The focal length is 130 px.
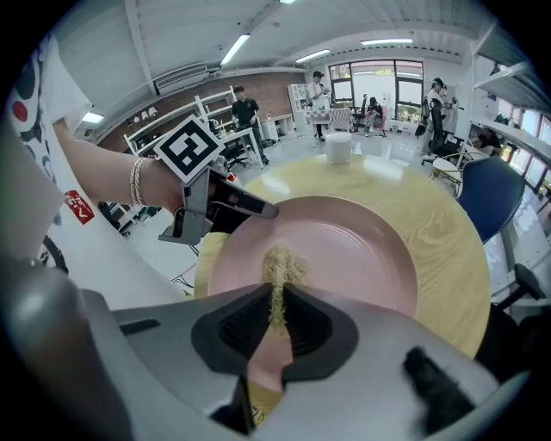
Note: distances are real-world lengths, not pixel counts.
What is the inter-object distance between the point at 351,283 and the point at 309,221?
11.6cm

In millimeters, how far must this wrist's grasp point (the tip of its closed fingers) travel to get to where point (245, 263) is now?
100

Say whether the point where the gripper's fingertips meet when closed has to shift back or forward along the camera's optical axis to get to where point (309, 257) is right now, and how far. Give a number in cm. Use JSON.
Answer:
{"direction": "forward", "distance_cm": 7.4}

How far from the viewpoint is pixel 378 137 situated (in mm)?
2682

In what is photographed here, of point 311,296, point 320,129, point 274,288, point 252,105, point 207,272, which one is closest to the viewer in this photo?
point 311,296

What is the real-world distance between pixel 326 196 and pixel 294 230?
0.080 metres

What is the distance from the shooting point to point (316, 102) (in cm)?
219.5

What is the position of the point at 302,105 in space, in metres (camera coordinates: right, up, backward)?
(0.999, 4.689, -4.238)

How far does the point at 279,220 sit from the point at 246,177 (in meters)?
2.318

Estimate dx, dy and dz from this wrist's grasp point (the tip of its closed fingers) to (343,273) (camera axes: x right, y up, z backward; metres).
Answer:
(0.093, -0.017, -0.046)

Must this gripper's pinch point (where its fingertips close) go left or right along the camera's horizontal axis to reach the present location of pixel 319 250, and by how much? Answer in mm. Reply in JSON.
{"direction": "right", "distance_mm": 68}

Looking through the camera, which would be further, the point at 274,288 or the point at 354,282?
the point at 354,282

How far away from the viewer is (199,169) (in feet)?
0.429

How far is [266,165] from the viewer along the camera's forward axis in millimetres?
2603

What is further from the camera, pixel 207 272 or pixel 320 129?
pixel 320 129

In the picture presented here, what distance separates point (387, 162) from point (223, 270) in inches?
19.29

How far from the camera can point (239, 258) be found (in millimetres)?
196

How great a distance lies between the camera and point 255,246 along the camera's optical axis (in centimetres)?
20.9

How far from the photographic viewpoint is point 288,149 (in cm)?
307.9

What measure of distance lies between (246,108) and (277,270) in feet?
9.183

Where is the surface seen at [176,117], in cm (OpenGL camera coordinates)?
(-285.6, 286.6, -248.0)

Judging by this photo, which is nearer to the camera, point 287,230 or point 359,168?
point 287,230

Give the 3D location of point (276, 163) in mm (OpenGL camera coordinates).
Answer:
(-29, 1186, -2575)

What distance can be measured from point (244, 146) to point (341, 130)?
3080 millimetres

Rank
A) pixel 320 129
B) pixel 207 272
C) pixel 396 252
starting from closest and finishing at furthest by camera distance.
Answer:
pixel 396 252, pixel 207 272, pixel 320 129

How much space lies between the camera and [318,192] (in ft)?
0.895

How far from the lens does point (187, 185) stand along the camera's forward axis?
0.432 ft
